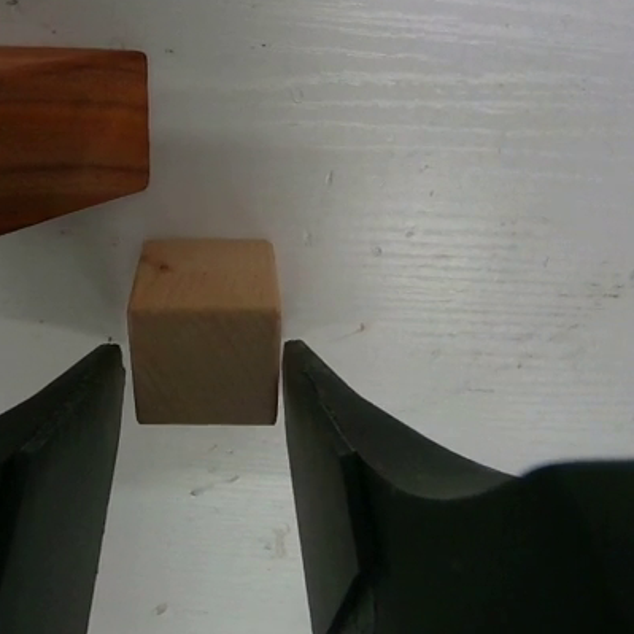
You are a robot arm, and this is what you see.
If you're looking at the reddish-brown wooden block seen at 3,140 in the image and want to look at the small tan cube seen at 205,304 next, which way do you shift your gaze, left or right?

Right.

Passing an item from the spot of the small tan cube seen at 205,304 to the spot of the reddish-brown wooden block seen at 3,140, which image direction does it move: right or left?

Left.

Measuring distance in pixels from the image's bottom edge, which of the reddish-brown wooden block seen at 3,140 or the small tan cube seen at 205,304 is closer?

The small tan cube.

